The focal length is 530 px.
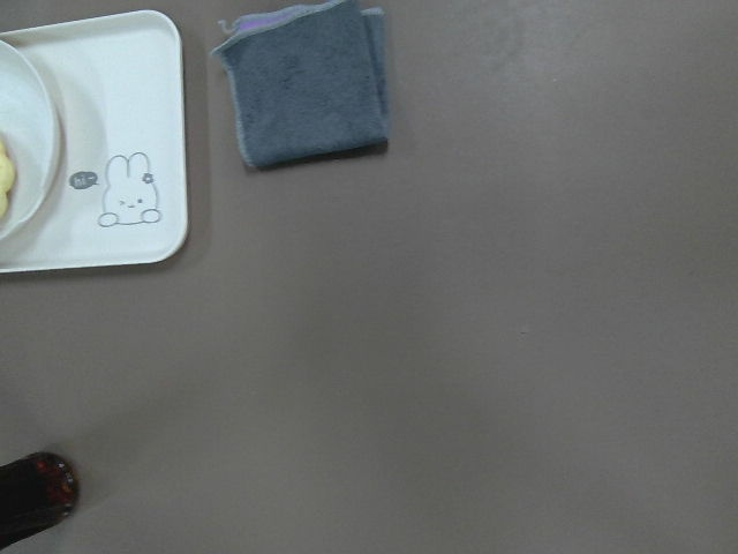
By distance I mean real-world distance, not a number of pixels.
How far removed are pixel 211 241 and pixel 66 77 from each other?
0.644 feet

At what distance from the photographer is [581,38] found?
1.267ft

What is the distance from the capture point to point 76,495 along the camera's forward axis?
447mm

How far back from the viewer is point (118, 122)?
0.449 meters

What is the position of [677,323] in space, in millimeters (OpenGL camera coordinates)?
(213, -34, -369)

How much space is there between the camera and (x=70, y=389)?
1.489 ft

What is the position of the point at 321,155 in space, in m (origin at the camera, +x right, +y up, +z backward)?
(-0.038, 0.093, -0.413)

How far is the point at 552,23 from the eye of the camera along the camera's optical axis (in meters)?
0.390

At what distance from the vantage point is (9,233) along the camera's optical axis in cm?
45.6

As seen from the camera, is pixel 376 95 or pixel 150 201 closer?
pixel 376 95

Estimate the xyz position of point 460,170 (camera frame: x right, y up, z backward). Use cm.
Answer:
(6.7, 7.8, -39.5)

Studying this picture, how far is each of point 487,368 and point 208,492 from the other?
245mm

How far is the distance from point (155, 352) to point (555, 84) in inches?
14.79

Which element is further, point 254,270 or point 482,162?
point 254,270

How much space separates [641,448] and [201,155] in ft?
1.307

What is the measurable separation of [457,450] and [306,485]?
0.397 ft

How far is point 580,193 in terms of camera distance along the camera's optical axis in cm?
38.1

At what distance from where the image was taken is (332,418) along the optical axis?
41.2 cm

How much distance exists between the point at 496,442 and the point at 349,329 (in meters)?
0.136

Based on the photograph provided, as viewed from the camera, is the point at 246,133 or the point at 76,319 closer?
the point at 246,133

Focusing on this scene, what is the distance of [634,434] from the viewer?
0.373 metres
